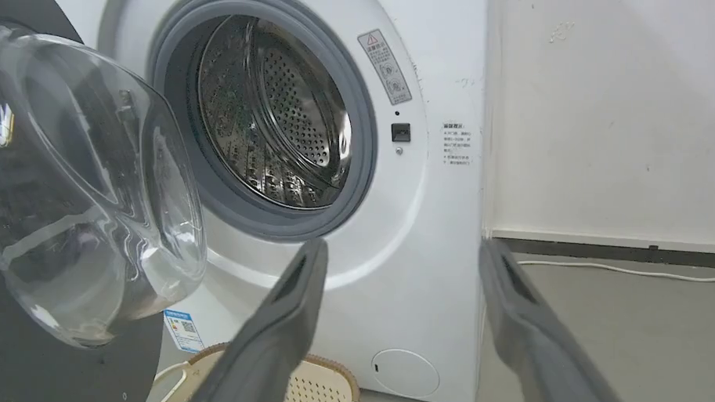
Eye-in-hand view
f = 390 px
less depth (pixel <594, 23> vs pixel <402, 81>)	pixel <402, 81>
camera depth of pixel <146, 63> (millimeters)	554
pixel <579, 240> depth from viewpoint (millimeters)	944
